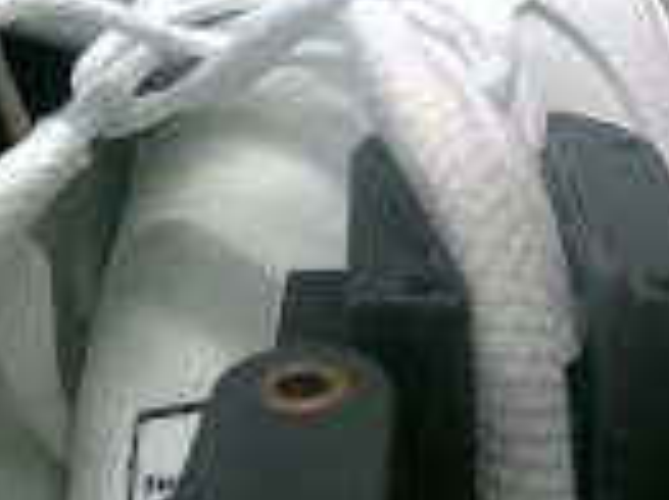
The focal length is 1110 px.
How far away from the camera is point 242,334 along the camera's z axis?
0.375 feet

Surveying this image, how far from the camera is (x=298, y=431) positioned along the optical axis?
0.222ft

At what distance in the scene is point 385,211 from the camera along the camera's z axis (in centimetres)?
9.0

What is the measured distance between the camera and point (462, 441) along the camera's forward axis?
8.1 cm

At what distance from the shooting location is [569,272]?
8.8 centimetres

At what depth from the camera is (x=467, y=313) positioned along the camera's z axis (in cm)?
8.0

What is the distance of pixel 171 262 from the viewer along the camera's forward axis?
0.408 feet

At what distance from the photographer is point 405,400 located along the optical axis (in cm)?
8.0

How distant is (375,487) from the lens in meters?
0.06
